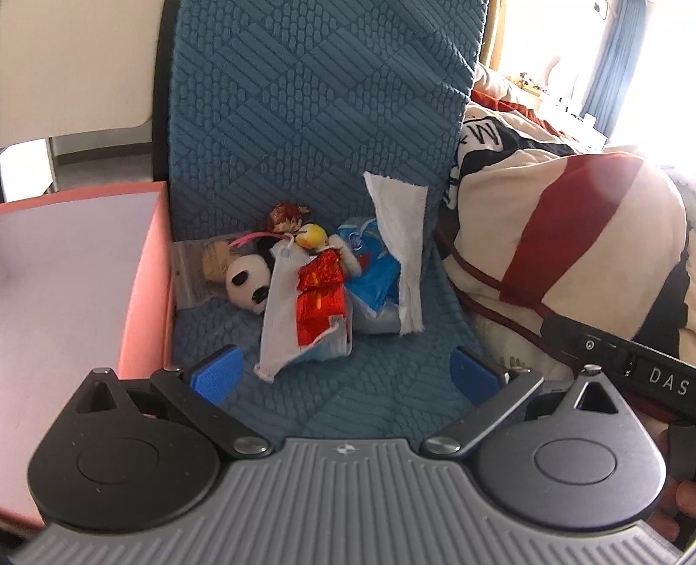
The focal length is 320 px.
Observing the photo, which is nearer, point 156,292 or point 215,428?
point 215,428

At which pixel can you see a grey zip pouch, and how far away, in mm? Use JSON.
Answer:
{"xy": [190, 277], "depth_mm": 356}

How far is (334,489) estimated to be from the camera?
1.91 inches

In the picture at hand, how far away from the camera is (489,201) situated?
0.367 metres

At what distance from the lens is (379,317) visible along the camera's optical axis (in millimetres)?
339

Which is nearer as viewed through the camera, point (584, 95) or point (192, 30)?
point (192, 30)

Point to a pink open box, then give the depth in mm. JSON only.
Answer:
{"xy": [87, 283], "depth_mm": 286}

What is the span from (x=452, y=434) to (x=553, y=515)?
31mm

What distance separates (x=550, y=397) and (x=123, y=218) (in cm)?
42.0

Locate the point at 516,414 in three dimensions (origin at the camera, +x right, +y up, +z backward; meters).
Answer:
(0.044, -0.036, -0.071)

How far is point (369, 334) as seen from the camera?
37.4 cm

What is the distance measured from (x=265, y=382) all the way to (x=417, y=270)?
0.769 ft

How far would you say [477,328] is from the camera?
417 millimetres

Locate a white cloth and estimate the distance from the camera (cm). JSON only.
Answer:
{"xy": [400, 244], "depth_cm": 37.0}

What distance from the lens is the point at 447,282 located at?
1.436 ft

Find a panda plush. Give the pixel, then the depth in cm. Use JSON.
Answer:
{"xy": [248, 283], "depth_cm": 33.2}

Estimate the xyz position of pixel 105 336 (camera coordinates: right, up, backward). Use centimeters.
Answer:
(-23.4, -5.9, -24.5)

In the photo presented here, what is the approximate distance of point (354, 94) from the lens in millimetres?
327

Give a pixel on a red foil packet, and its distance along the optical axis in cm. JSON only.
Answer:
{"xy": [320, 296], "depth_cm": 33.1}

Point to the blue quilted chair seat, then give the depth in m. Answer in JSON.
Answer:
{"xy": [370, 391], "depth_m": 0.315}

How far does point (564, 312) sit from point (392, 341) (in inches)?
7.72

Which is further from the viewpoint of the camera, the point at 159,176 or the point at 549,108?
the point at 549,108

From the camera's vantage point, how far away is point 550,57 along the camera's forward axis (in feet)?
5.984
